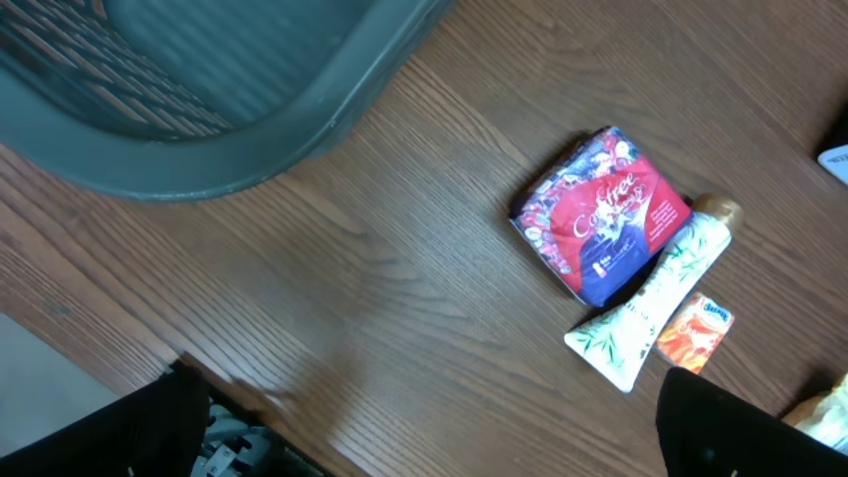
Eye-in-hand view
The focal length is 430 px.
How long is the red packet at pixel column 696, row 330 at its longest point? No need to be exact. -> 0.07 metres
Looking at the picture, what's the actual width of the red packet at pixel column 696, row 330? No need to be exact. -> 0.05 metres
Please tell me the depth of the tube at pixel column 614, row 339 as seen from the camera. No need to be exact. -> 0.40 metres
